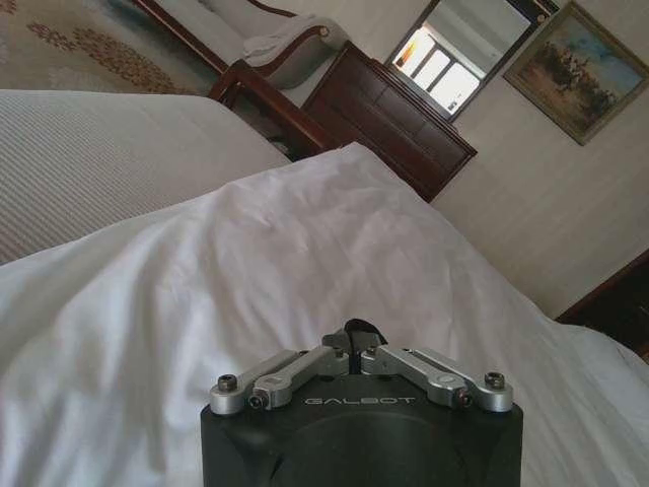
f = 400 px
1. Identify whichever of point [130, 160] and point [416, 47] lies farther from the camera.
point [416, 47]
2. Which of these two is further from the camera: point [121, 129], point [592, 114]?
point [592, 114]
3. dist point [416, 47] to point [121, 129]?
2720 millimeters
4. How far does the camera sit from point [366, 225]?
823 millimeters
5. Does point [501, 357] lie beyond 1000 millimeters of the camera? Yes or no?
no
